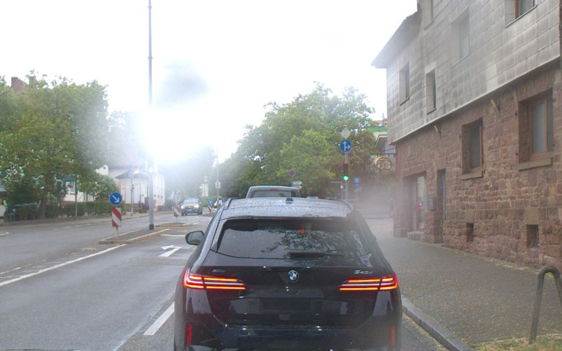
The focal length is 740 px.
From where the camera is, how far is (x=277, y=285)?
541cm

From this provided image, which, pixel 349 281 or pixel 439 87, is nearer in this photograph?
pixel 349 281

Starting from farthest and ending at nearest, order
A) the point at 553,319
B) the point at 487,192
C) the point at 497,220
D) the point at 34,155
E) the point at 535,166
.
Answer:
the point at 34,155 → the point at 487,192 → the point at 497,220 → the point at 535,166 → the point at 553,319

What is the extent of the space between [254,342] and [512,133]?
11.5m

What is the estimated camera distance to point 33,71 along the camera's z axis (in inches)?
2227

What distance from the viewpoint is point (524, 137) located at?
15.1 meters

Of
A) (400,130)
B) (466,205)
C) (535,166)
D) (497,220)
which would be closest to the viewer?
(535,166)

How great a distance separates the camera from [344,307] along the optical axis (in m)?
5.48

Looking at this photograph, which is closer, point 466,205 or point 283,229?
point 283,229

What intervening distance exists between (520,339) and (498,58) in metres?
9.51

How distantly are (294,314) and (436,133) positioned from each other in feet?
56.2

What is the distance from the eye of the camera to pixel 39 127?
54.7 meters

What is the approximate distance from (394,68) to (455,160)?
23.9ft

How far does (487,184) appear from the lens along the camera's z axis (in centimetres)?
1724

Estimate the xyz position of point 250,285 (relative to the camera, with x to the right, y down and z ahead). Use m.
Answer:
(-0.22, 0.76, 5.38)

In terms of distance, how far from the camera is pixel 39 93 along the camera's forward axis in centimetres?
5702

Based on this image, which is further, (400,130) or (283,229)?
(400,130)

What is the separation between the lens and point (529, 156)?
15081mm

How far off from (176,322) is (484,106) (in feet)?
44.1

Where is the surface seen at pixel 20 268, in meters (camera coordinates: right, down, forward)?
(-5.57, 1.89, 15.93)

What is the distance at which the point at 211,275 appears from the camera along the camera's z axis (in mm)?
5435

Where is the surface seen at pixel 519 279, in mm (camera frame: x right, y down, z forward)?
(3996, 1664, 12337)

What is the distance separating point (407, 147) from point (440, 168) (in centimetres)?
416
